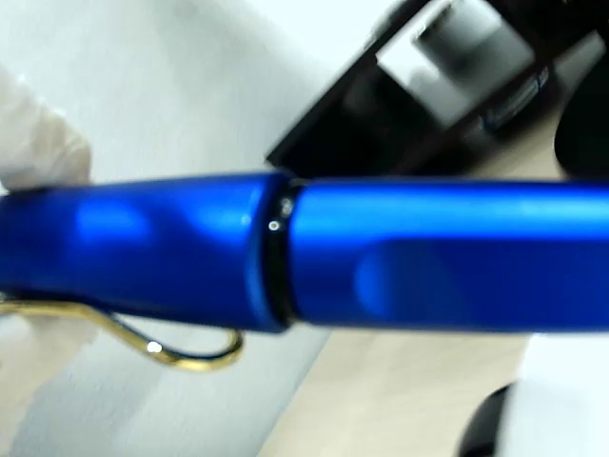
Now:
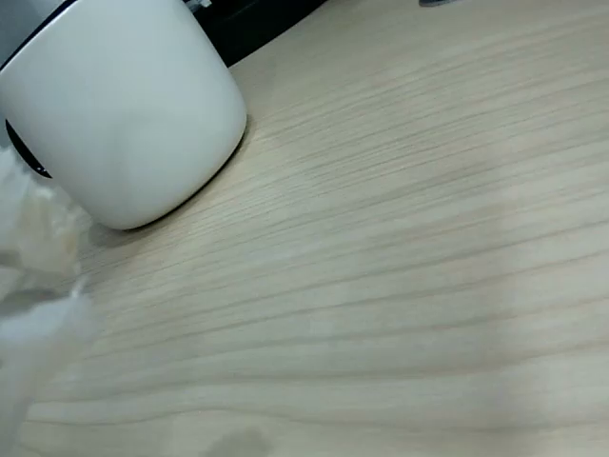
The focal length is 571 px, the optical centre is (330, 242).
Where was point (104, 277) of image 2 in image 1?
out of view
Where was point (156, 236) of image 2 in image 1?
out of view
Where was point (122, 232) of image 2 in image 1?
out of view
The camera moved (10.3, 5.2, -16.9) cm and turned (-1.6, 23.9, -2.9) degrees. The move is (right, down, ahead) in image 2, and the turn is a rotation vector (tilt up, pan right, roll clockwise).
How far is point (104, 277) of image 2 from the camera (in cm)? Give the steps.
Same point in image 1: out of view, so can't triangulate
Depth ≈ 17.5 cm
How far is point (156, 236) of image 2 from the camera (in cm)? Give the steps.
Same point in image 1: out of view, so can't triangulate
Depth ≈ 17.4 cm
